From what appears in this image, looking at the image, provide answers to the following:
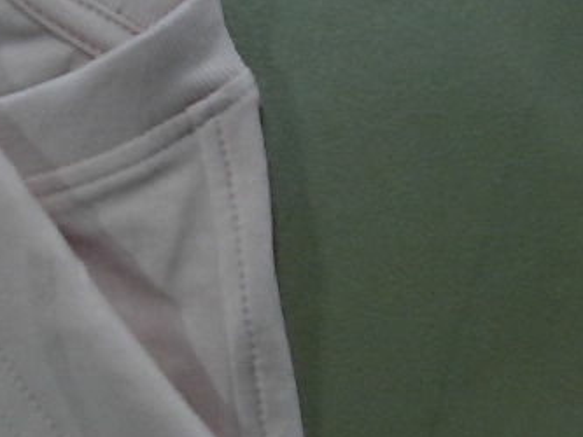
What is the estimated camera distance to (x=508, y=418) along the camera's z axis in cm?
15.6

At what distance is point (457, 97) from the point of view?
154mm

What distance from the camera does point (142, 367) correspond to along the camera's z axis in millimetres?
152

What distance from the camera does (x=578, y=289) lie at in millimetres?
156

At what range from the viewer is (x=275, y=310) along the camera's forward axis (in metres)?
0.153

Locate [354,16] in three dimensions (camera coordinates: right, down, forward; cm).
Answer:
(1.2, -3.9, 15.4)

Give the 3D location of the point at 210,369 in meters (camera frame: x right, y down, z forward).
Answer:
(-0.015, 0.028, 0.154)

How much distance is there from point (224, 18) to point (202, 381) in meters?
0.069

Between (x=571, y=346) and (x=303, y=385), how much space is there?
5.0 cm

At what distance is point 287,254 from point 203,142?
0.027 meters

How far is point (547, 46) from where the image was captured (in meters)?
0.155

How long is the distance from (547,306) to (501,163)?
0.091 ft

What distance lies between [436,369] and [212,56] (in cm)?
7.2

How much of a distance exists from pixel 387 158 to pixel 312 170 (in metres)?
0.014

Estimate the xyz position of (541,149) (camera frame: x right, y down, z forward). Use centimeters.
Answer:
(4.7, -1.3, 15.5)

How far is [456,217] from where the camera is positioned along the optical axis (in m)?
0.155

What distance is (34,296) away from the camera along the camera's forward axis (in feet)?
0.494

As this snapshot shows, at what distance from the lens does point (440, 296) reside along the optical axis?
0.508ft
